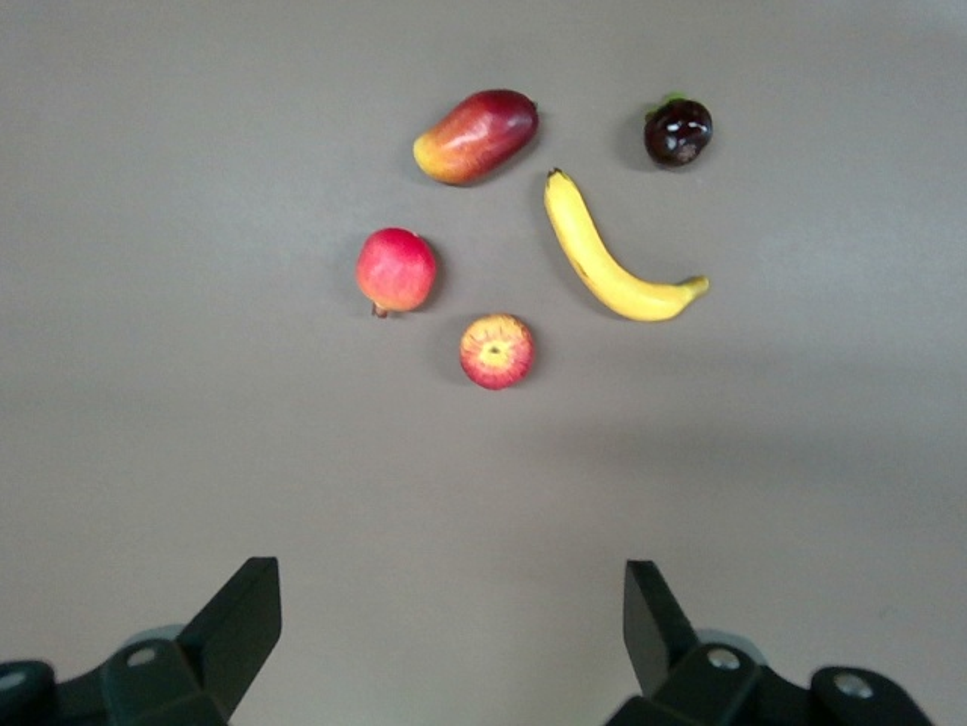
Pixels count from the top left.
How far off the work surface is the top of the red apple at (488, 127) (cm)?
5.2 cm

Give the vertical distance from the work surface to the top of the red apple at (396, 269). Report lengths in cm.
7.1 cm

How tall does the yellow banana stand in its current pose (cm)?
3.8 cm

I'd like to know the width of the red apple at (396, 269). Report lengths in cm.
7.6 cm

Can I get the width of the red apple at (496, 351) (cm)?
7.0 cm

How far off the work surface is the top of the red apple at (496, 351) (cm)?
6.8 cm

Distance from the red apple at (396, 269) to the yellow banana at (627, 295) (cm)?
22.1 cm

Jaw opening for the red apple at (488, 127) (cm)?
6.6 cm

